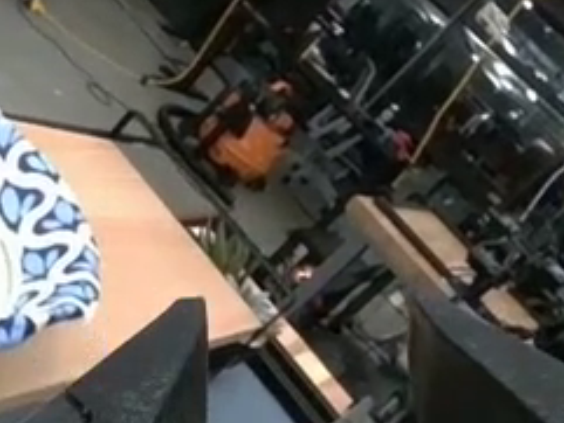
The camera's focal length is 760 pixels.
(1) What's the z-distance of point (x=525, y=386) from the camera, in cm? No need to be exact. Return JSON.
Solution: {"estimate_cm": 8}
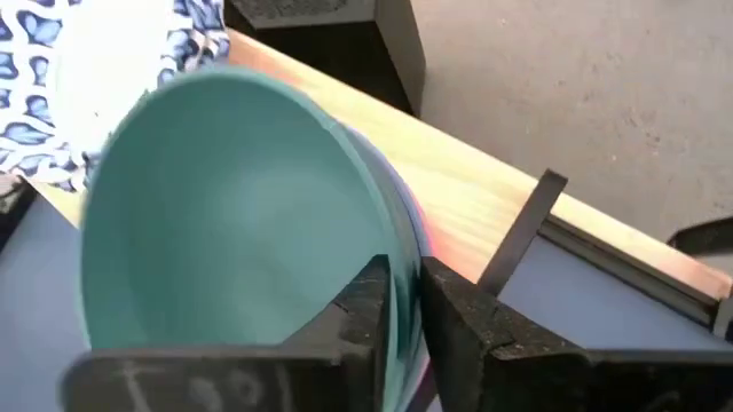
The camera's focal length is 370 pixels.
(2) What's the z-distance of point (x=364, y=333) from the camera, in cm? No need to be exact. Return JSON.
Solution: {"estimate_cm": 6}
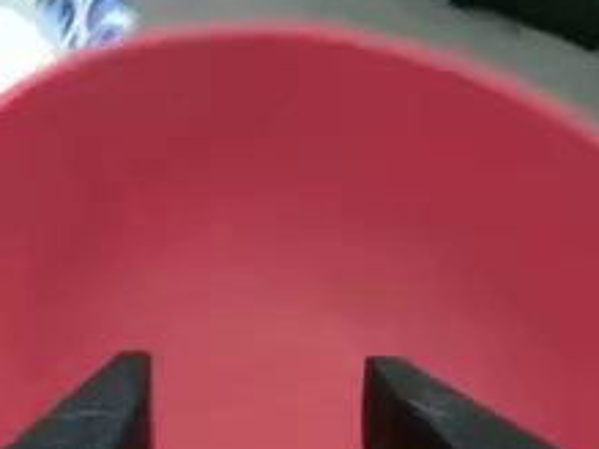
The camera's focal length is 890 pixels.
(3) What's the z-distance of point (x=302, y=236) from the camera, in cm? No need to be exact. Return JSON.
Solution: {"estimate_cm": 26}
